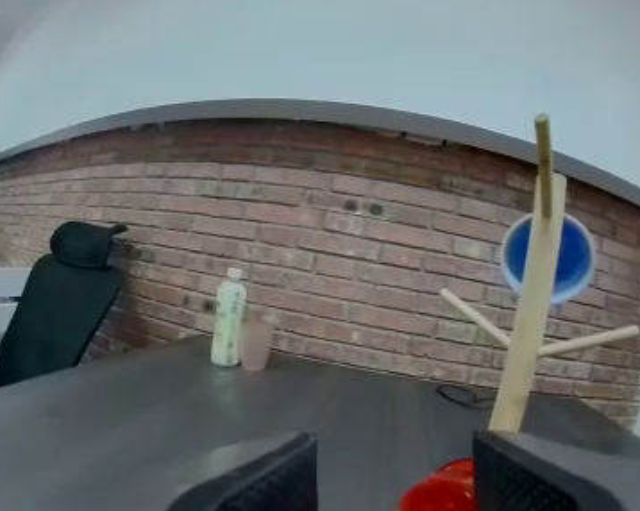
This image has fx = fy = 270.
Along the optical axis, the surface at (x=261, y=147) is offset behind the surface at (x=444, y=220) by 7 inches.
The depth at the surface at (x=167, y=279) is 36 inches.
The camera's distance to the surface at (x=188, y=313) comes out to 34 inches.
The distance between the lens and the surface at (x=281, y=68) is 29 inches.
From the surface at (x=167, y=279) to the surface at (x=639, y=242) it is 63 inches.
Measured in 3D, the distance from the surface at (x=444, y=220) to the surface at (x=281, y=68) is 25 inches.
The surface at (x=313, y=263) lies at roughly 30 inches from the camera.
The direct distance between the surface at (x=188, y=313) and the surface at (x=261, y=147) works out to 22 inches.
